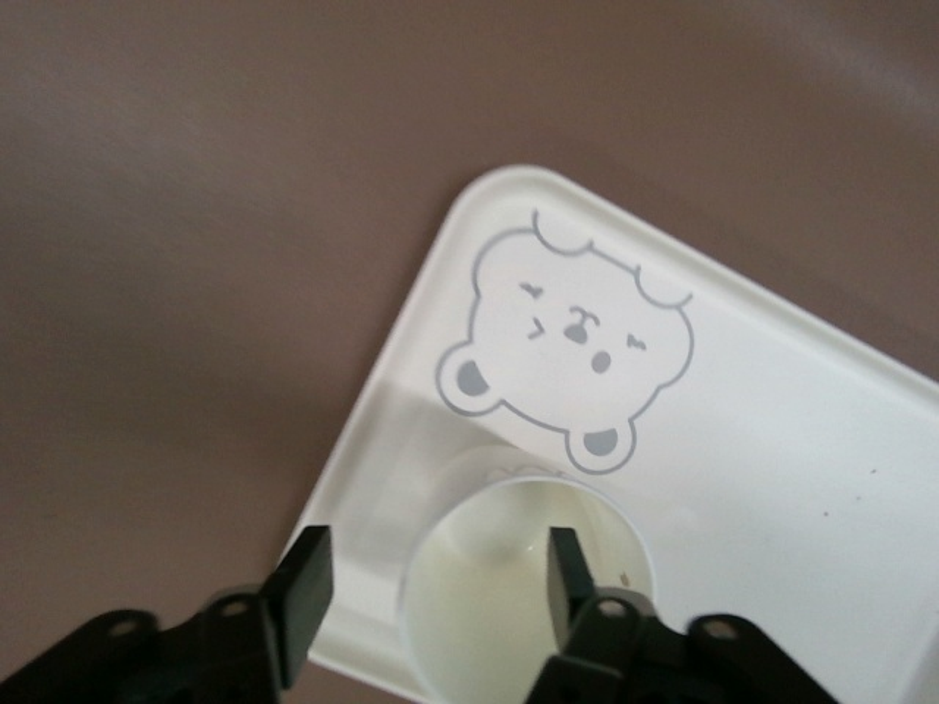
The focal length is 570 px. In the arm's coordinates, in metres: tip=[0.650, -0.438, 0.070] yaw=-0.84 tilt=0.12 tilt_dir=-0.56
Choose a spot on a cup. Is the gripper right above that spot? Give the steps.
Cup: at (499, 602)
Where the gripper would land: (429, 501)
Offset right in the picture ≈ 0.011 m
Offset up in the picture ≈ 0.013 m (as if seen from straight overhead; perspective puts the point's pixel below the landing spot)
Picture right, in the arm's axes = (cos(yaw), sin(yaw)) = (cos(-0.84), sin(-0.84)) = (0.667, -0.745)
Picture up, in the arm's axes = (-sin(yaw), cos(yaw)) = (0.745, 0.667)
Move = offset right * picture right + offset up * picture up = 0.011 * (0.667, -0.745) + 0.013 * (0.745, 0.667) = (0.017, 0.000) m
Goal = tip + move = (0.650, -0.438) + (0.017, 0.000) = (0.667, -0.438) m
Length of the move = sqrt(0.017^2 + 0.000^2) = 0.017 m
Lined up (within 0.02 m)? 0.017 < 0.02, so yes
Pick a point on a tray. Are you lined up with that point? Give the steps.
Tray: at (793, 440)
Where the gripper would land: (429, 501)
Offset right in the picture ≈ 0.166 m
Offset up in the picture ≈ 0.015 m
Picture right, in the arm's axes = (cos(yaw), sin(yaw)) = (cos(-0.84), sin(-0.84)) = (0.667, -0.745)
Picture up, in the arm's axes = (-sin(yaw), cos(yaw)) = (0.745, 0.667)
Move = offset right * picture right + offset up * picture up = 0.166 * (0.667, -0.745) + 0.015 * (0.745, 0.667) = (0.122, -0.114) m
Goal = tip + move = (0.650, -0.438) + (0.122, -0.114) = (0.772, -0.552) m
Length of the move = sqrt(0.122^2 + (-0.114)^2) = 0.167 m
Lined up (within 0.02 m)? 0.167 >= 0.02, so no
